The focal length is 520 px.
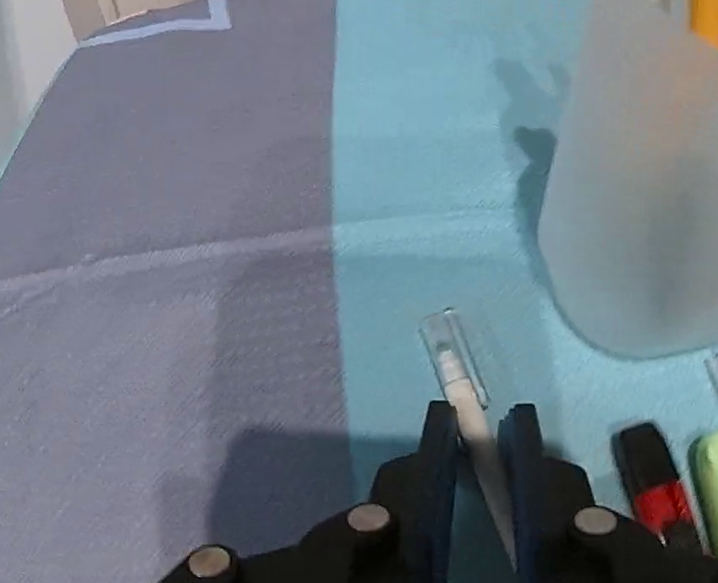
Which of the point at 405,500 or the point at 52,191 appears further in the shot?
the point at 52,191

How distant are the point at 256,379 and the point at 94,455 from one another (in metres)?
0.056

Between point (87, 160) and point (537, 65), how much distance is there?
0.203m

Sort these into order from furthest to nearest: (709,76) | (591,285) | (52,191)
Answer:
1. (52,191)
2. (591,285)
3. (709,76)

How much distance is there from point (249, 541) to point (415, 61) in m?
0.195

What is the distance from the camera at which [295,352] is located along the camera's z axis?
0.467ft

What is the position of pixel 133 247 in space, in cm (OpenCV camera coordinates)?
(-8.0, -1.5, 16.9)

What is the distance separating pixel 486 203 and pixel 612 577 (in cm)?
12.7

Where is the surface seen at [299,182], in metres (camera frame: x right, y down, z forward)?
(-0.021, -0.037, 0.177)

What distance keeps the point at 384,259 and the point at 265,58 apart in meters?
0.131

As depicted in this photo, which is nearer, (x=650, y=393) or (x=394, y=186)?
(x=650, y=393)

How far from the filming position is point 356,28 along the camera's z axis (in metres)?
0.232

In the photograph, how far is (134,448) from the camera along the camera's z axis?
0.433 ft

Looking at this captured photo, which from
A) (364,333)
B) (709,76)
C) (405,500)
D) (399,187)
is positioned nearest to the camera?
(709,76)

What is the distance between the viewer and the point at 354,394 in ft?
0.441

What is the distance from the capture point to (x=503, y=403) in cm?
12.8

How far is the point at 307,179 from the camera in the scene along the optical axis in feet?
0.580

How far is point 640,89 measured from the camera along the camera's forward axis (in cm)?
7.5

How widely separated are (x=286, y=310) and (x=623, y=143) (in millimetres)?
101

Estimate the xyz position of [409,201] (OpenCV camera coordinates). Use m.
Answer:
(0.016, -0.029, 0.167)

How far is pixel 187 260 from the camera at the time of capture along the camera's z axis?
16.3 cm

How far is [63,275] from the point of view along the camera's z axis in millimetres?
167

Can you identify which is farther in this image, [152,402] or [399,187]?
[399,187]
